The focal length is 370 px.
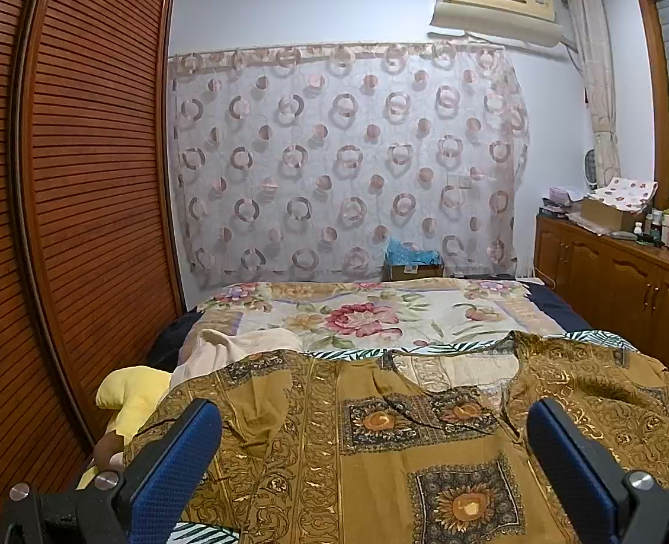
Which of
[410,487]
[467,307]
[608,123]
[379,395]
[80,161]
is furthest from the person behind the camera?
[608,123]

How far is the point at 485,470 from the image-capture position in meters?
0.279

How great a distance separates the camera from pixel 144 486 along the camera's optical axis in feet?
0.212

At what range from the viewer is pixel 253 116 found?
204.5cm

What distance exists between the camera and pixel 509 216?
217.2cm

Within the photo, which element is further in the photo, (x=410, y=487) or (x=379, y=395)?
(x=379, y=395)

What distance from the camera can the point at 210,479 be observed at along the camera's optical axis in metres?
0.272

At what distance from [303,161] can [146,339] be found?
1.435 meters

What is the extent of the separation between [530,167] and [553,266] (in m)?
0.675

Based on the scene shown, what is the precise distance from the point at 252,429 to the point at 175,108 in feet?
7.412

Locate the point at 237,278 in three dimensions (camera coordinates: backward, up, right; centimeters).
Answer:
(-232.0, -3.6, -62.9)

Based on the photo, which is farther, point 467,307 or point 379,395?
point 467,307

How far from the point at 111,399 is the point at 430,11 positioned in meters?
2.482

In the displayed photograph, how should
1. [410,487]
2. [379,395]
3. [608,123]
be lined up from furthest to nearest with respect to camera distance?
[608,123] → [379,395] → [410,487]

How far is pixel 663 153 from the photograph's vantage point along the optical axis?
135.2 centimetres

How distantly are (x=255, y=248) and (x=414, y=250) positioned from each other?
99.0cm

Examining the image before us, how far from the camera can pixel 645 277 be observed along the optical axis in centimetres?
121.7

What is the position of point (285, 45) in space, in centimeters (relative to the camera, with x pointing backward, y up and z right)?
(-192.3, 137.9, -32.7)

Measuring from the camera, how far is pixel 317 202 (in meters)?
2.199

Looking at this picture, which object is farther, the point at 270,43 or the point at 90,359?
the point at 270,43

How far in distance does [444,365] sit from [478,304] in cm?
100.6

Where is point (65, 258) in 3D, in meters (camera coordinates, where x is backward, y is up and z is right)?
(-0.696, 0.046, -0.639)

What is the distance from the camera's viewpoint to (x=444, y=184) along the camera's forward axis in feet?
7.096
